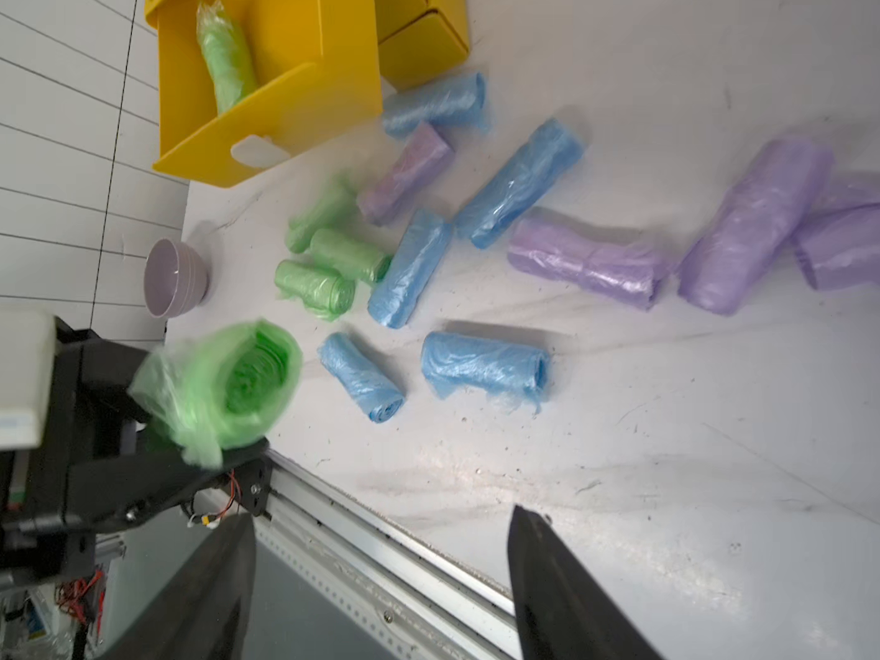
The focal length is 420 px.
> Compute the distance along the gripper's forward axis from the finger tips to the light blue crinkly plastic roll near (363, 380). In cm, please. Round it. Say it as you would aloud.
twenty-seven centimetres
> The green roll near (325, 291): nearer than 20 centimetres to the end effector's fingertips? Return a boolean.
false
> Would you say the light blue crinkly plastic roll near (363, 380) is left or right of the gripper?
left
